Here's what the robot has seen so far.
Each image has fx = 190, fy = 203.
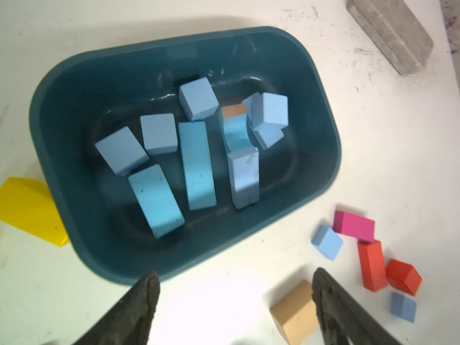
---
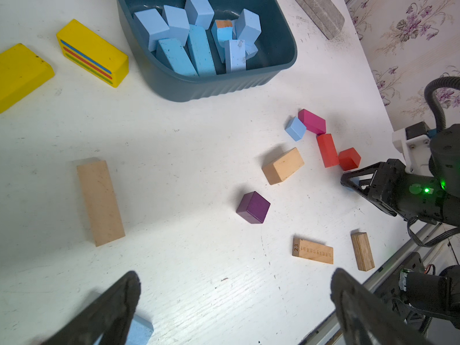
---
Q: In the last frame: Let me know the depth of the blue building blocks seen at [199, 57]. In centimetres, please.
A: 27.6 cm
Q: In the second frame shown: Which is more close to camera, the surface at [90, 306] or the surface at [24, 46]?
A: the surface at [90, 306]
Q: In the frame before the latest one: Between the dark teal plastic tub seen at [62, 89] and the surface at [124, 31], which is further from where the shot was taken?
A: the surface at [124, 31]
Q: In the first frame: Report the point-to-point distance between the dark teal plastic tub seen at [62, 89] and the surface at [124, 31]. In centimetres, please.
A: 11.2 cm
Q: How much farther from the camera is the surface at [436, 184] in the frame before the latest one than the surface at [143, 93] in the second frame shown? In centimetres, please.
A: 9.5 cm
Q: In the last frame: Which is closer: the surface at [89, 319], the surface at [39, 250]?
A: the surface at [89, 319]
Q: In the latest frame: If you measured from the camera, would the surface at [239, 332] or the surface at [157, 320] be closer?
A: the surface at [157, 320]
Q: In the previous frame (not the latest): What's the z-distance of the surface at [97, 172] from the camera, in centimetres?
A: 18.5 cm
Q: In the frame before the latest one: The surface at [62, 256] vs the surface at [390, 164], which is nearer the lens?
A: the surface at [62, 256]
